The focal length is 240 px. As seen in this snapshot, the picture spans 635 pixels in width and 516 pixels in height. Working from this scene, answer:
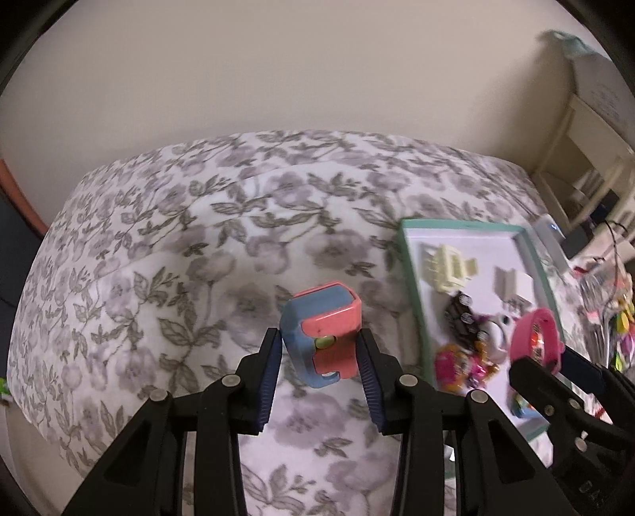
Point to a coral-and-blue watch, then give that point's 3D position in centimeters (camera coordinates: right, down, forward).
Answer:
[324, 335], at (0.4, 3.0, 11.3)

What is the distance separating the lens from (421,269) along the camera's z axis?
0.914ft

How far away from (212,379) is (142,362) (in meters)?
0.10

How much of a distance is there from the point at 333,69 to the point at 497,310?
0.47 meters

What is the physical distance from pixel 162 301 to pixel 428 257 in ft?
1.12

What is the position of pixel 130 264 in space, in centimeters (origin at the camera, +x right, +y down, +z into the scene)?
(-28.1, -1.2, 29.0)

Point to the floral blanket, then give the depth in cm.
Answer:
(159, 246), 30.7 cm

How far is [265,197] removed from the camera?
13.21 inches

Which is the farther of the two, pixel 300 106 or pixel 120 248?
pixel 300 106

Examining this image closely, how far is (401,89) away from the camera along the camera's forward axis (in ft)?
1.15

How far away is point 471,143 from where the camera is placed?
41.8cm

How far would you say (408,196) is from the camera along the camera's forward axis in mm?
340

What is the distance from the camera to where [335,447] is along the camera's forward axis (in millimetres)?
190

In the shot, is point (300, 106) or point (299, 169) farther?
point (300, 106)

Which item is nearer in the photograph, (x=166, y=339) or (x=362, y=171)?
(x=166, y=339)

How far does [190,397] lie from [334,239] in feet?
0.84

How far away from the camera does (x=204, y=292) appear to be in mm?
271

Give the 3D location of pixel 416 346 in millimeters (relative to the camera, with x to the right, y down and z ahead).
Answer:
(107, 79, 237)

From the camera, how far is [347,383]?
22.2 centimetres
